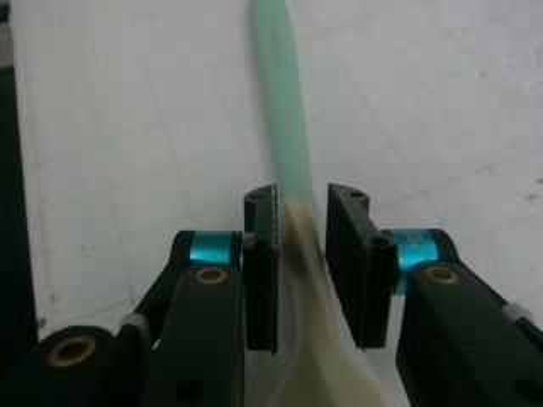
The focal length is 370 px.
camera depth of the spatula located at (279, 111): 0.134 m
camera-to-surface at (542, 27) distance: 0.149 m
camera depth of the surface at (509, 150): 0.125 m
farther object (the surface at (7, 34) | the surface at (90, 116)): the surface at (7, 34)
the surface at (363, 100) distance from viewpoint: 0.135 m
the surface at (279, 21) range from camera: 0.155 m
